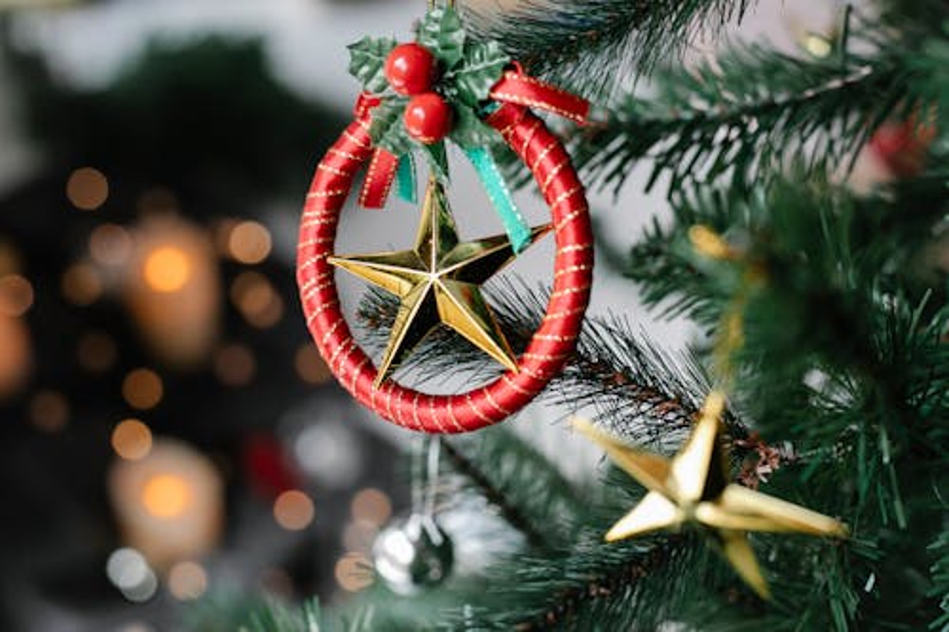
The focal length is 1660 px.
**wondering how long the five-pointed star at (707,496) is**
approximately 0.070 metres

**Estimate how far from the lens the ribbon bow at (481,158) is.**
approximately 0.463 metres

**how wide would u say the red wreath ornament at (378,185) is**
approximately 0.082 metres

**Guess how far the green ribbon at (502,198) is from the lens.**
approximately 0.458 metres

